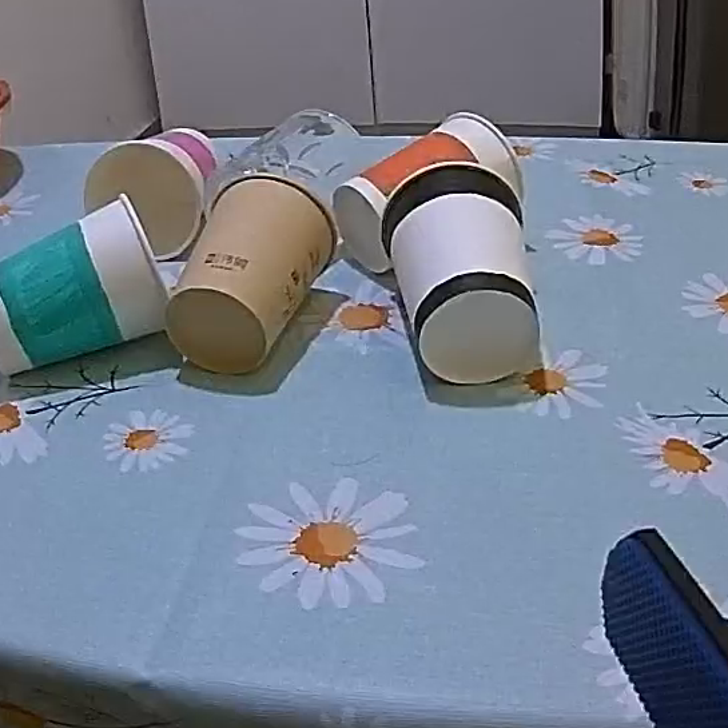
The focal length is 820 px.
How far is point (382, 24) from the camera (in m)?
1.665
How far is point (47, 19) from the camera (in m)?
1.439
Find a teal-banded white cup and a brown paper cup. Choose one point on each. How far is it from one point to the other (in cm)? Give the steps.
Teal-banded white cup: at (66, 289), depth ≈ 37.7 cm
Brown paper cup: at (253, 275), depth ≈ 36.6 cm
Difference across the image ≈ 8.8 cm
Depth difference = 37.7 − 36.6 = 1.1 cm
Total distance = √(difference across the image² + depth difference²) = √(8.8² + 1.1²) = 8.9 cm
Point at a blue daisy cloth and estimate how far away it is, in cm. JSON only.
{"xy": [480, 633], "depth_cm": 24.3}
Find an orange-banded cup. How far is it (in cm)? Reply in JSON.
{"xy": [385, 183], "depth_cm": 42.9}
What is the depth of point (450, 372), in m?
0.353
